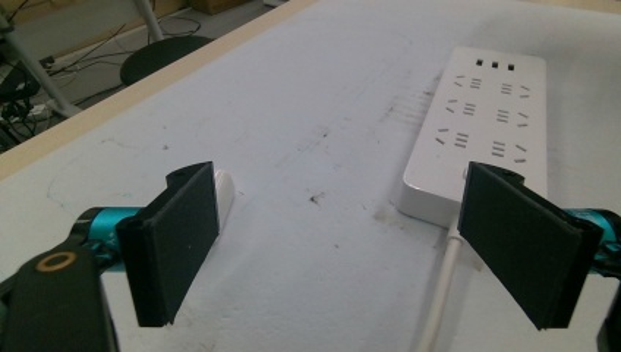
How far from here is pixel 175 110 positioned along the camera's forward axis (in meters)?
0.338

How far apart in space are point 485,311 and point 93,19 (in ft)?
6.631

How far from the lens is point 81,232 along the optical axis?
3.01 inches

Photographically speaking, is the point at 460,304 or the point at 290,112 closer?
the point at 460,304

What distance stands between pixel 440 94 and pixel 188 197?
25.3 cm

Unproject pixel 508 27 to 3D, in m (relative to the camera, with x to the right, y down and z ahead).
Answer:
(0.268, -0.202, 0.427)

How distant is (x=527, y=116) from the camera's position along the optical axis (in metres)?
0.250

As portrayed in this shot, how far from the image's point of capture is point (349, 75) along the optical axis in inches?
14.38

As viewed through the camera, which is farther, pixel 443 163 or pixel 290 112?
pixel 290 112

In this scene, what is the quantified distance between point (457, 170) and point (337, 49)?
26.4cm

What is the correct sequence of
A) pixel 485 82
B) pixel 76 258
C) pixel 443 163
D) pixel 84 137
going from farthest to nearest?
1. pixel 84 137
2. pixel 485 82
3. pixel 443 163
4. pixel 76 258

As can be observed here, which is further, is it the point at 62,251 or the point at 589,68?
the point at 589,68

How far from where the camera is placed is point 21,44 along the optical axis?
4.210 feet

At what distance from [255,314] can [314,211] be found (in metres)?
0.082

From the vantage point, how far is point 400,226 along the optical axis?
8.74 inches

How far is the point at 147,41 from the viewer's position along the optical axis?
2.193 meters

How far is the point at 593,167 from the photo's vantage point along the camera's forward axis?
0.248 meters

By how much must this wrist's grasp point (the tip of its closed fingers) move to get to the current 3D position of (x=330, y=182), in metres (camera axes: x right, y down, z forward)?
(0.006, -0.002, 0.141)

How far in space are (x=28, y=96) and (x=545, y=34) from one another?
6.631ft

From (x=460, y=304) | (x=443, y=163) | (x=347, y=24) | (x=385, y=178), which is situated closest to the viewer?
(x=460, y=304)

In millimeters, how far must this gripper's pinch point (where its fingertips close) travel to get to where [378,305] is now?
104

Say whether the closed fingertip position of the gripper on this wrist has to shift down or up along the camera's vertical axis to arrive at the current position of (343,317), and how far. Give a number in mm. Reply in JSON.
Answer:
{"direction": "down", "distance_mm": 74}

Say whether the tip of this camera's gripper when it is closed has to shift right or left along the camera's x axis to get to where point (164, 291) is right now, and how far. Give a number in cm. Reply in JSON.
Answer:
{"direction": "left", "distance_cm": 4.3}

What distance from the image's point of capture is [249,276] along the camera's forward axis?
20.3 centimetres

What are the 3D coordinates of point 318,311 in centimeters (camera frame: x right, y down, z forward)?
(0.5, 7.9, 18.6)

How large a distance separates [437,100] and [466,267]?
14.3 cm

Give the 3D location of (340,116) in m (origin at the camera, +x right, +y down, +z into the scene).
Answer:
(0.029, -0.059, 0.313)
